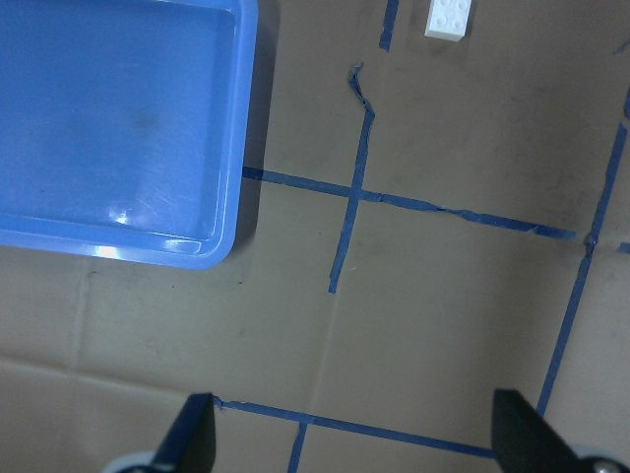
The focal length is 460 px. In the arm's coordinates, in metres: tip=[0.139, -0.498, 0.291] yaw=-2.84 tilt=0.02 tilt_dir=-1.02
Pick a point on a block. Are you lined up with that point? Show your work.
Block: at (447, 22)
Where the gripper would land: (332, 269)
Error right in the image ≈ 0.104 m
Error up in the image ≈ 0.220 m
Image right, in the arm's axes = (cos(yaw), sin(yaw)) = (cos(-2.84), sin(-2.84)) = (-0.955, -0.297)
Image up, in the arm's axes = (-sin(yaw), cos(yaw)) = (0.297, -0.955)
Move = error right × image right + error up × image up = 0.104 × (-0.955, -0.297) + 0.220 × (0.297, -0.955) = (-0.034, -0.241) m
Goal = tip + move = (0.139, -0.498) + (-0.034, -0.241) = (0.105, -0.739) m
Length of the move = √((-0.034)² + (-0.241)²) = 0.243 m
Lined up (within 0.02 m)? 0.243 ≥ 0.02, so no
